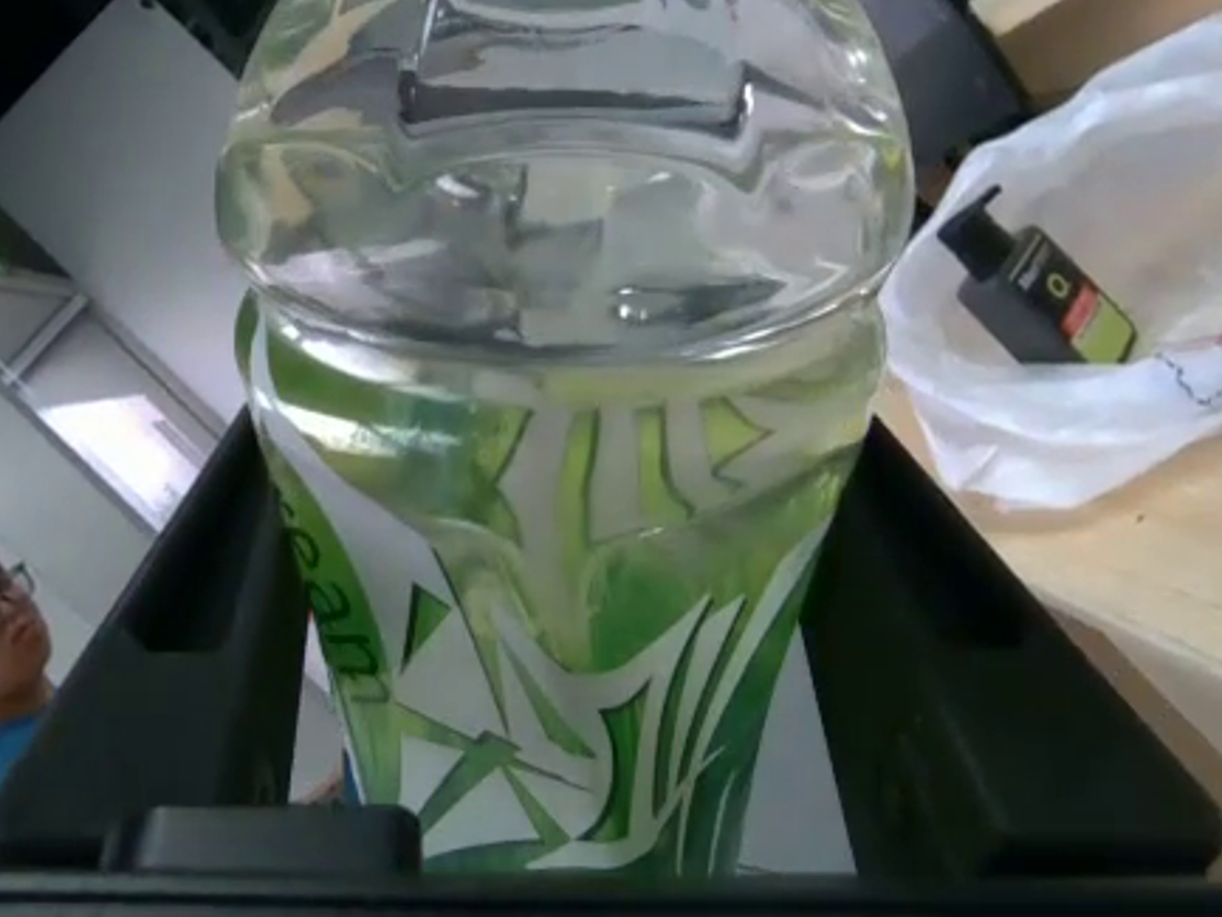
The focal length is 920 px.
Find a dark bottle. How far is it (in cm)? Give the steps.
Pixel: (1031, 294)
Opposite edges: (991, 334), (1067, 258)
Span in the image = sqrt((1067 - 991)^2 + (334 - 258)^2) = 107 px
Physical span: about 6.8 cm
Depth = focal length * physical span / span in the image = 920 * 6.8 / 107 = 58.5 cm
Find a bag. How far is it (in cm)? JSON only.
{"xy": [1200, 173], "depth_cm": 57.5}
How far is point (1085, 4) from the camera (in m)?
0.850
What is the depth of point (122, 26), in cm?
362.1
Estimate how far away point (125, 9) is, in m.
3.610
